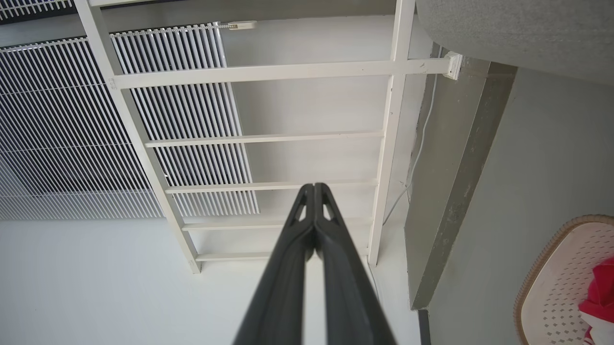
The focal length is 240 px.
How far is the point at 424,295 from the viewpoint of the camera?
37.94 inches

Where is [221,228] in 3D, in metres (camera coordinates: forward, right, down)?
(1.003, -0.374, 0.248)

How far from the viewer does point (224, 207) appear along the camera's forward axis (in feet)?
3.38

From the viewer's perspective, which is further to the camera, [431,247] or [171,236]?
[171,236]

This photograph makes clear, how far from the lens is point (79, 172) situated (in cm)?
103.7

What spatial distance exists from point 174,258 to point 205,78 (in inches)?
35.45

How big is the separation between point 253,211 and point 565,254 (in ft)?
3.11

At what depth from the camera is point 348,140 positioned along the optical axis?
3.315 feet

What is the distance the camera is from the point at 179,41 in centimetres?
69.7

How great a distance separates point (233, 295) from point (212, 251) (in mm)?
226

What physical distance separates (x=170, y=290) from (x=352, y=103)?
117.7 cm

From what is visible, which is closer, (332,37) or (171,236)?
(332,37)

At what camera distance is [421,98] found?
88.7cm

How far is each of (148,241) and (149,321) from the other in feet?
1.20

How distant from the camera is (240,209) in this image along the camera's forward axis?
103.9 cm

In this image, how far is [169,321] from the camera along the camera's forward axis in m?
1.02

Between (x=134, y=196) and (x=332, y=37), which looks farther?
(x=134, y=196)

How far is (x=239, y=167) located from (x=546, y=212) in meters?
0.88

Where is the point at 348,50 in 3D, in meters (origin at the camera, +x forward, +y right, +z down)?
(0.838, 0.143, -0.435)

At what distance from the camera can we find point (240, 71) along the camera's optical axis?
660 mm

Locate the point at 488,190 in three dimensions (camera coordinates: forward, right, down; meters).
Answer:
(0.628, 0.492, 0.054)
